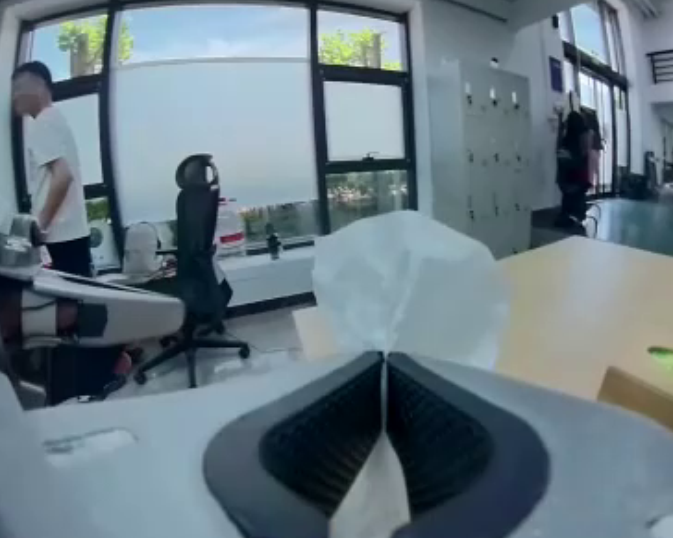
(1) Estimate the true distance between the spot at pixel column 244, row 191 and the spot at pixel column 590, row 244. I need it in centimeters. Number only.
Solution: 215.5
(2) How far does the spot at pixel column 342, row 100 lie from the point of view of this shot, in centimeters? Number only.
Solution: 206.5
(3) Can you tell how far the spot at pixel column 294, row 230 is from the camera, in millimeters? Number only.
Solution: 2326
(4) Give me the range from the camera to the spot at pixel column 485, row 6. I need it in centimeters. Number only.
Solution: 169.5
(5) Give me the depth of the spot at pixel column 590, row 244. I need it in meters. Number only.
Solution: 0.658
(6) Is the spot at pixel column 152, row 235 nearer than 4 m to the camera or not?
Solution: Yes
